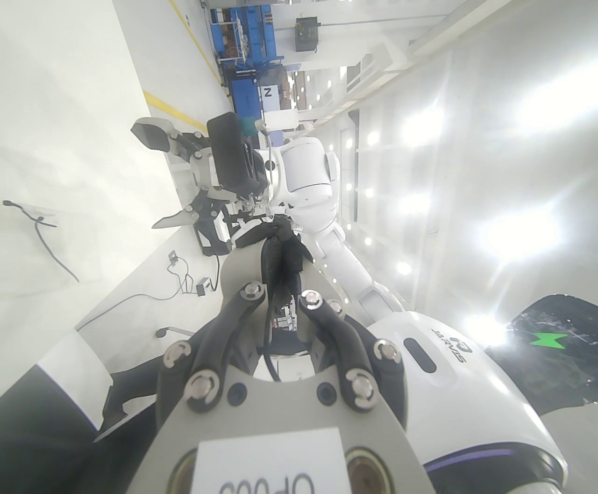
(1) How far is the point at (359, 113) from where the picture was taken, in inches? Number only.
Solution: 234.3
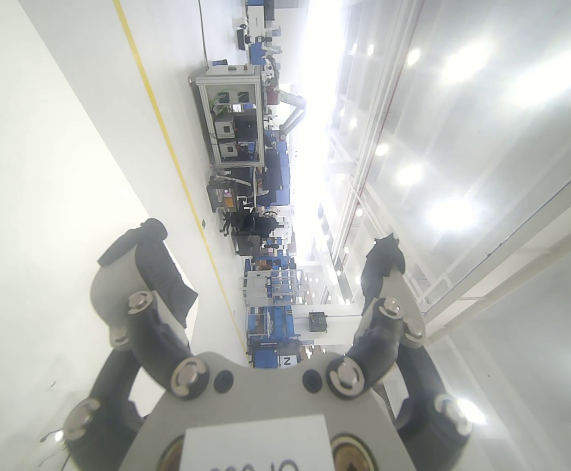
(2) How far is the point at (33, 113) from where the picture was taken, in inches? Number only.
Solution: 10.7
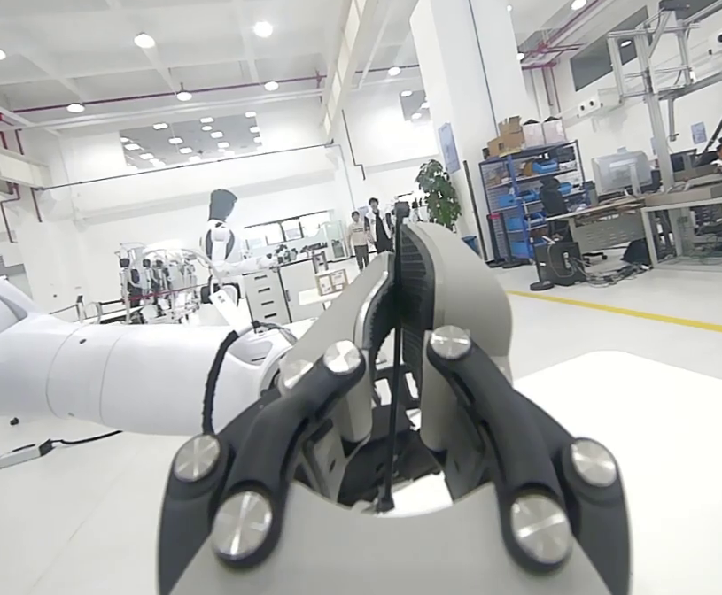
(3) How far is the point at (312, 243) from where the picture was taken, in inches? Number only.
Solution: 267.3
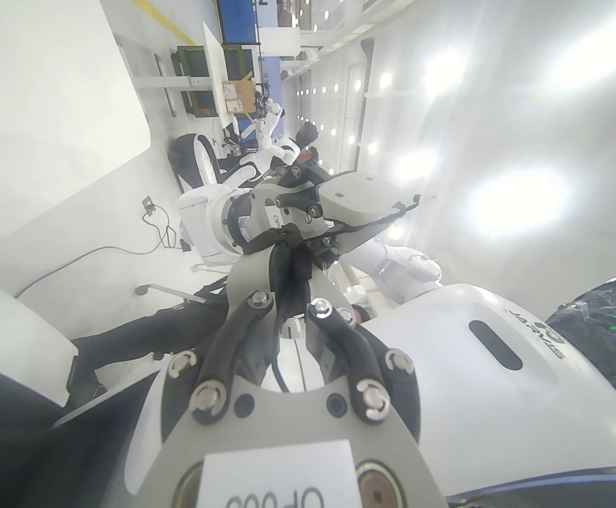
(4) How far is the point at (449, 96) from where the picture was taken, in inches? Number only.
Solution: 152.1
